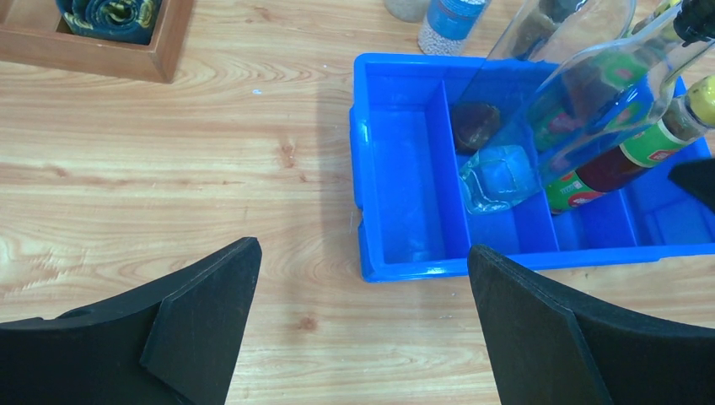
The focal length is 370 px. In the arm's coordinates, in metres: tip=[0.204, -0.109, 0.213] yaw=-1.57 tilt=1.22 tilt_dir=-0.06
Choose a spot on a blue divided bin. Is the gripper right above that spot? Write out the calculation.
Blue divided bin: pixel (647, 224)
Spot straight below the gripper: (329, 299)
Gap right in the picture ≈ 0.352 m
Gap up in the picture ≈ 0.092 m
Picture right, in the arm's axes = (cos(yaw), sin(yaw)) = (cos(-1.57), sin(-1.57)) = (0.001, -1.000)
Picture up, in the arm's axes = (-sin(yaw), cos(yaw)) = (1.000, 0.001)
Move = gap right × picture right + gap up × picture up = 0.352 × (0.001, -1.000) + 0.092 × (1.000, 0.001) = (0.092, -0.352) m
Goal = tip + move = (0.204, -0.109) + (0.092, -0.352) = (0.296, -0.461) m
Distance to move = √(0.092² + (-0.352)²) = 0.364 m
Lined up (within 0.02 m)? 0.364 ≥ 0.02, so no
